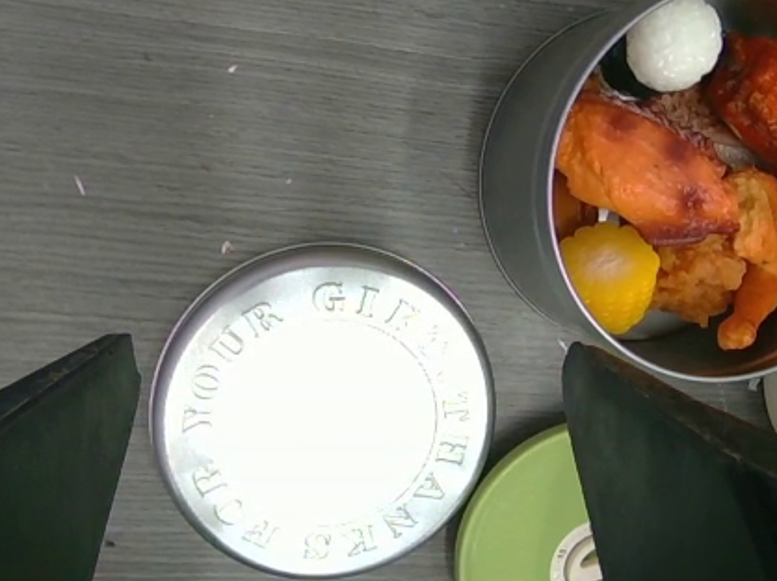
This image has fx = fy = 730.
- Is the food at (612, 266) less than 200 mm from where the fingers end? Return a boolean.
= True
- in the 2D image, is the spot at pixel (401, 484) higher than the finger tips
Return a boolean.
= False
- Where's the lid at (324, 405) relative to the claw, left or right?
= left
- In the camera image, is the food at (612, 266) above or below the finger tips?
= Above
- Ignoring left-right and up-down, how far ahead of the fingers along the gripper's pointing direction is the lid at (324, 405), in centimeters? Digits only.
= 5.4
